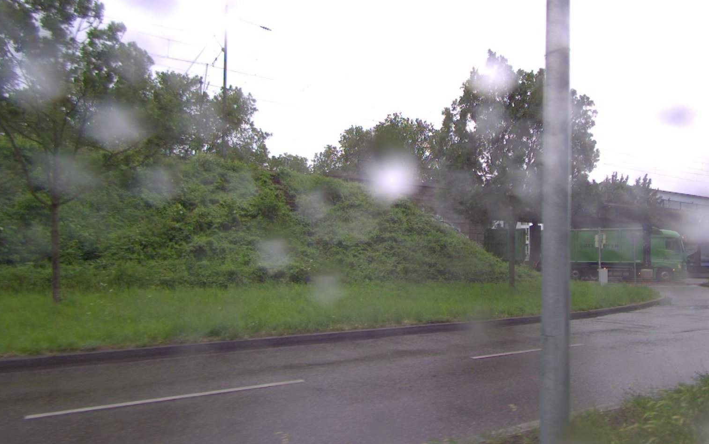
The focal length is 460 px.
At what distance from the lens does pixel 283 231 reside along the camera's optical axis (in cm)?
1988

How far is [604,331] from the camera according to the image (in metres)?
9.82

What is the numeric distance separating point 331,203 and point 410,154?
50.1 m

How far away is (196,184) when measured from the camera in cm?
2177

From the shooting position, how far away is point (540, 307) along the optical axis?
8.74ft

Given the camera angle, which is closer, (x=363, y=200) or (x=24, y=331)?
(x=24, y=331)

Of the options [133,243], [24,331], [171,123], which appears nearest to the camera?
[24,331]

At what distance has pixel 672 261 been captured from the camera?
104ft

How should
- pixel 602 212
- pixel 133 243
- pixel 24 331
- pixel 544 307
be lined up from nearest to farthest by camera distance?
pixel 544 307 < pixel 24 331 < pixel 133 243 < pixel 602 212

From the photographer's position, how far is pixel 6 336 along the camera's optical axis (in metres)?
8.26

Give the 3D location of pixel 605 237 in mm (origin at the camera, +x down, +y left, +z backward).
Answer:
(1117, -18886, -33665)

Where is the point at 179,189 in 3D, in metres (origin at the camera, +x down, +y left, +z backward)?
(-1.33, 7.56, -20.63)

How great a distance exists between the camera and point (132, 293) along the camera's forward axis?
12.9 meters

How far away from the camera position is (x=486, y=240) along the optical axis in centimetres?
3778

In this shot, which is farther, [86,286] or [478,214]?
[478,214]

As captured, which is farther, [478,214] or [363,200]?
[363,200]

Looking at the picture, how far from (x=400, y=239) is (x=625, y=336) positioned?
527 inches

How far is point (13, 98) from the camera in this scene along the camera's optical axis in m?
9.61

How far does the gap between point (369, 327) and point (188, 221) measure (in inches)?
423

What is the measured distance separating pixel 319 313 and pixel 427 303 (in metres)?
3.07

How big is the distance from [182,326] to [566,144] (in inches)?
488

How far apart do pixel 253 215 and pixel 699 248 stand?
58738mm

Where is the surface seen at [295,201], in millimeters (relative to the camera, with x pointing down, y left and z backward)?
(-935, 2823, -22790)
